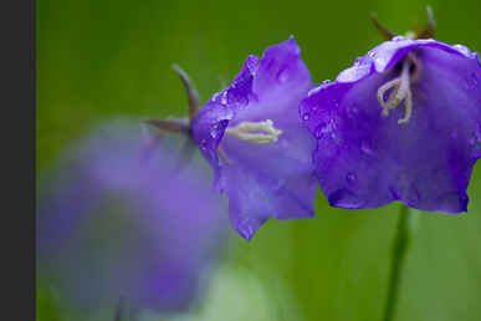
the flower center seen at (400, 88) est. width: 0.2 inches
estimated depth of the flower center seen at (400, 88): 6.6 inches
